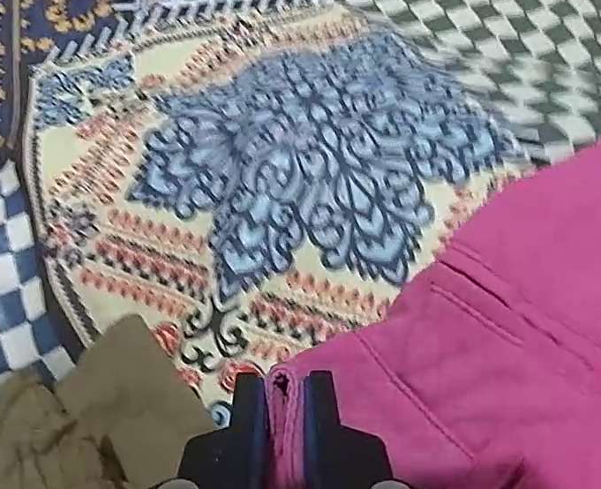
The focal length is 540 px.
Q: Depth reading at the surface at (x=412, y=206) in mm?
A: 162 millimeters
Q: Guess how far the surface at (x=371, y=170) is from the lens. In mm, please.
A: 172 millimeters
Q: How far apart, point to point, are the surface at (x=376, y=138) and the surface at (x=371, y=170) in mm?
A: 14 millimeters
